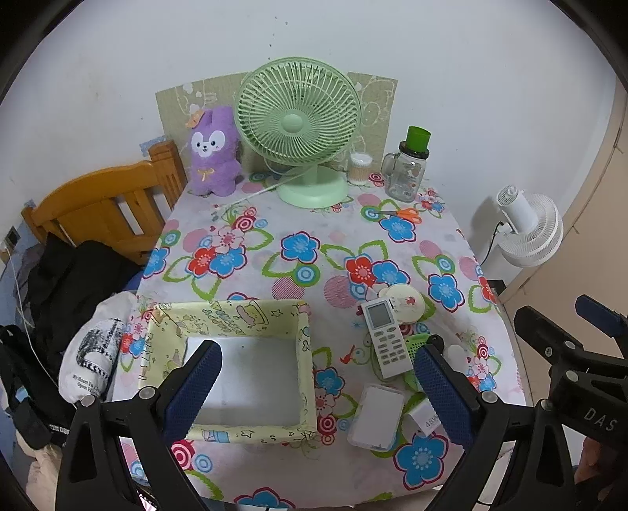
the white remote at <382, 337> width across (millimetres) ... 44
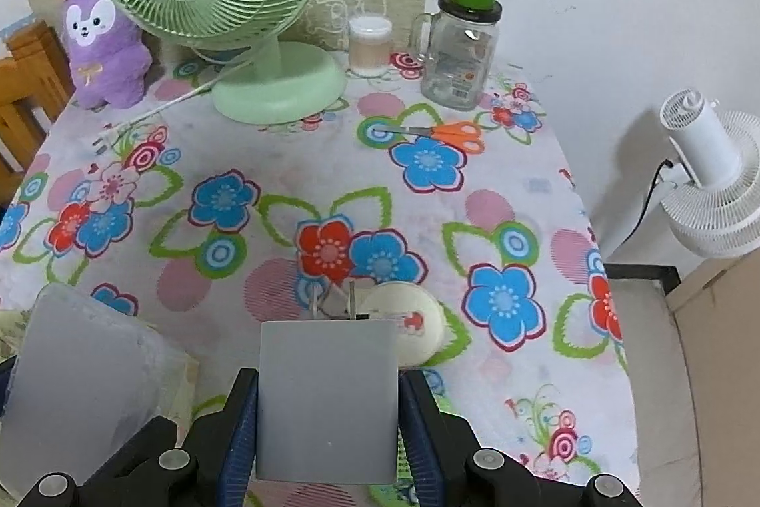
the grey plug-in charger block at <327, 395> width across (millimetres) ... 37
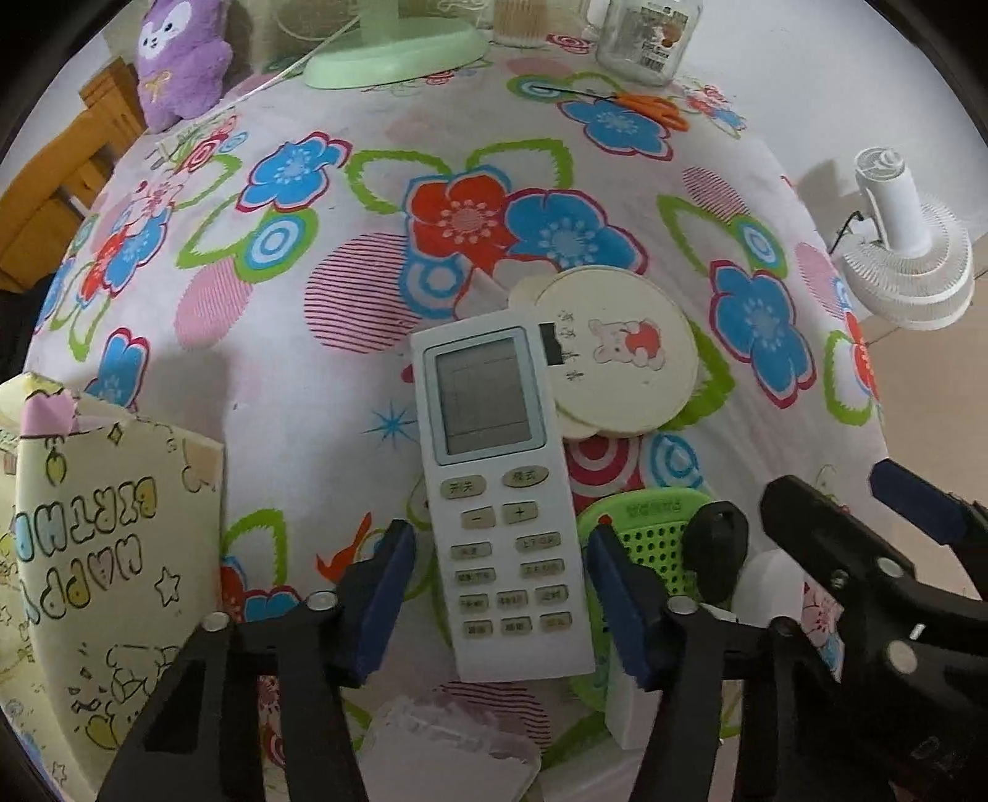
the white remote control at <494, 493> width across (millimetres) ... 43
